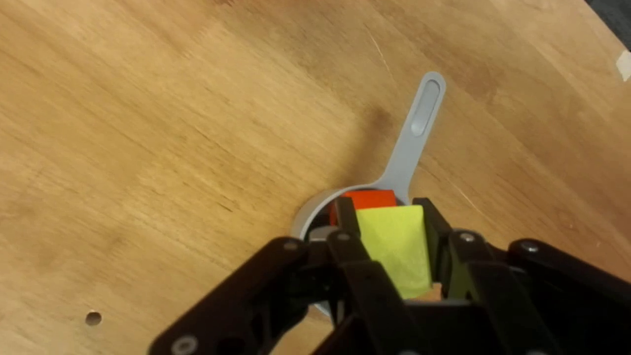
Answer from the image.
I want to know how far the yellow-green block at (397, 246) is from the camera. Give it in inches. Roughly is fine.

That's 6 inches.

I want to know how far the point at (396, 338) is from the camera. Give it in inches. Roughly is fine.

That's 3 inches.

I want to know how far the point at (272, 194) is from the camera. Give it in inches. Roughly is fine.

That's 11 inches.

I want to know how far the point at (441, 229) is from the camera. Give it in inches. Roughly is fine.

That's 5 inches.

